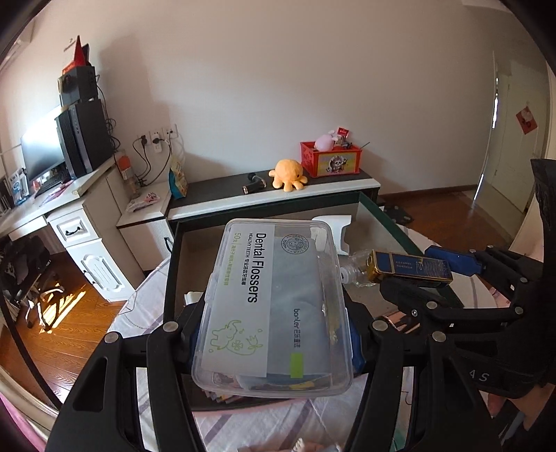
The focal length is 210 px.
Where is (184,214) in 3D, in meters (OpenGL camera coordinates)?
(-0.435, 0.071, -0.987)

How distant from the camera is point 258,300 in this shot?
8.6cm

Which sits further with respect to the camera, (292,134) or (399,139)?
(399,139)

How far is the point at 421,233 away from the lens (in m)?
1.378

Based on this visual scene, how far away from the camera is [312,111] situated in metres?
1.173

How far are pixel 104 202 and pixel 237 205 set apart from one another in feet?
2.260

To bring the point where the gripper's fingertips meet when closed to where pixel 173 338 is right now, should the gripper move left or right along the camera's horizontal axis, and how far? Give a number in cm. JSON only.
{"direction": "left", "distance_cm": 3.8}

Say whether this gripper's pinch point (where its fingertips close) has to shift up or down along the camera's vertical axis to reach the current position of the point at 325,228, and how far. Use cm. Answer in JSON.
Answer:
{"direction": "up", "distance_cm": 3.5}

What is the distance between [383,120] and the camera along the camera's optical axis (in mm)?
1288

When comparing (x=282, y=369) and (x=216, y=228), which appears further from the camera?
(x=216, y=228)

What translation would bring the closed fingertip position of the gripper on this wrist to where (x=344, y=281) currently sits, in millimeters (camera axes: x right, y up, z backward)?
(82, -25, -101)

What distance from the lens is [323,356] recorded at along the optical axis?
0.069 m

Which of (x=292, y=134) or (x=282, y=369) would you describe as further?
(x=292, y=134)

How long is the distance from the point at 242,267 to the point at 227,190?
109.3cm

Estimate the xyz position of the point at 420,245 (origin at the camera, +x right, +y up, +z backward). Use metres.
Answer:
(0.240, -0.028, -0.288)

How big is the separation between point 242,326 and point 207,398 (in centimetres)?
13.1

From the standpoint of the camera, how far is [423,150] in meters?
1.499

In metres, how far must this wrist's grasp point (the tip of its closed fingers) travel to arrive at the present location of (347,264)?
0.148

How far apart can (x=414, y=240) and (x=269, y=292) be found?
31.7 centimetres

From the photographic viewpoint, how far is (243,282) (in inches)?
3.64

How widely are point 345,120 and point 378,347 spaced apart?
58.33 inches

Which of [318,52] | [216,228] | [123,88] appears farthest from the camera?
[318,52]

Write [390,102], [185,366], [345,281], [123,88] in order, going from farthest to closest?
[390,102], [123,88], [345,281], [185,366]

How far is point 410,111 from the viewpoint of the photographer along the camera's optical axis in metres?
1.264

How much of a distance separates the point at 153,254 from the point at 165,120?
768mm

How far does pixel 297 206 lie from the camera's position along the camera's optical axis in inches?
12.16

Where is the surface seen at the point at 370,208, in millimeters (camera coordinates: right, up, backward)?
(147, 31, -298)
